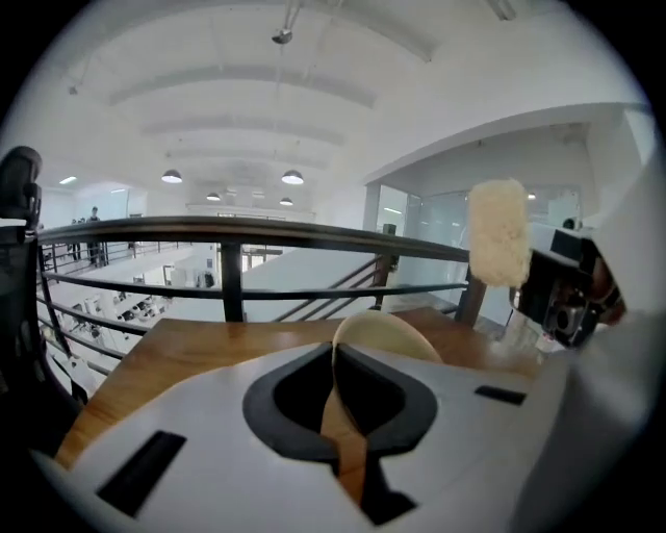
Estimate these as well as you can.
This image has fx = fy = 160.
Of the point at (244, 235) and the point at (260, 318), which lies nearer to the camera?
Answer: the point at (244, 235)
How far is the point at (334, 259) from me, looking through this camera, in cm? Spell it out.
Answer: two hundred twenty-four centimetres
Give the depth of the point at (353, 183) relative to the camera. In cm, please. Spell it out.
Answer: three hundred forty centimetres
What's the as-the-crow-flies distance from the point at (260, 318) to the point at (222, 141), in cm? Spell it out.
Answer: four hundred ninety-seven centimetres
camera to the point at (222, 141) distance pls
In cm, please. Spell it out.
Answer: three hundred twenty-three centimetres
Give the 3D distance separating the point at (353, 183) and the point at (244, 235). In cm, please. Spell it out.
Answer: three hundred sixty centimetres
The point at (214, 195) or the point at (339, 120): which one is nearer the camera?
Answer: the point at (339, 120)
